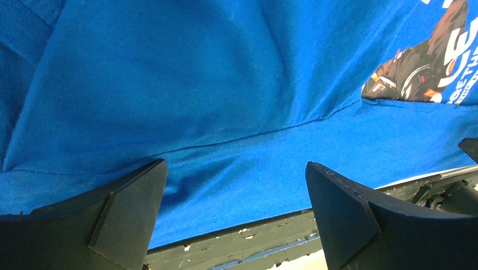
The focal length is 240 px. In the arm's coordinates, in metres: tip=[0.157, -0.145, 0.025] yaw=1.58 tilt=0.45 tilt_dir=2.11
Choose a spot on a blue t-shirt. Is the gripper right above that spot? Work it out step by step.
Blue t-shirt: at (211, 85)
Going straight down, the gripper lands at: (225, 151)
Error right in the picture ≈ -0.007 m
Error up in the picture ≈ 0.048 m
Picture right, in the arm's axes = (cos(yaw), sin(yaw)) = (cos(1.58), sin(1.58)) = (-0.009, 1.000)
Picture up, in the arm's axes = (-sin(yaw), cos(yaw)) = (-1.000, -0.009)
Move = error right * picture right + error up * picture up = -0.007 * (-0.009, 1.000) + 0.048 * (-1.000, -0.009) = (-0.048, -0.007) m
Goal = tip + move = (0.157, -0.145) + (-0.048, -0.007) = (0.109, -0.152) m
Length of the move = sqrt((-0.048)^2 + (-0.007)^2) = 0.049 m
Lined up (within 0.02 m)? 0.049 >= 0.02, so no
